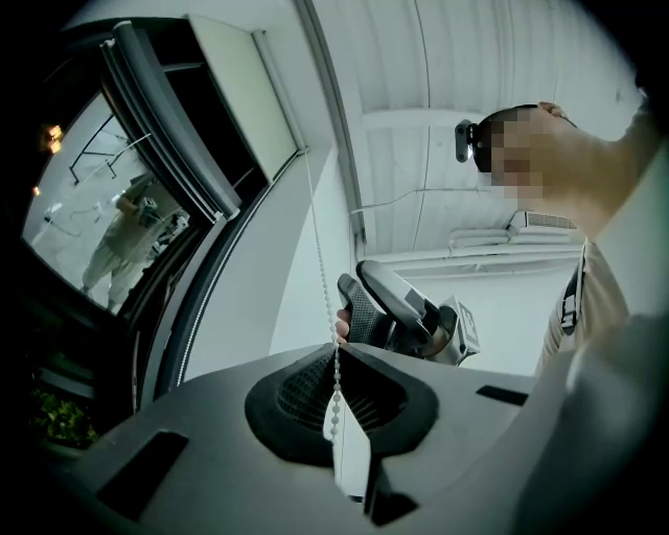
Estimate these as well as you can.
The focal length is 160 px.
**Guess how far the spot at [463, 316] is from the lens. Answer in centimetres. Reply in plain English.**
16.0 cm from the camera.

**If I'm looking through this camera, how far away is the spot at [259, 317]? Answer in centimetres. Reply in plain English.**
Roughly 28.1 cm from the viewpoint.

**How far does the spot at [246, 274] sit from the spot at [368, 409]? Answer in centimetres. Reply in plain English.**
Close to 37.8 cm.

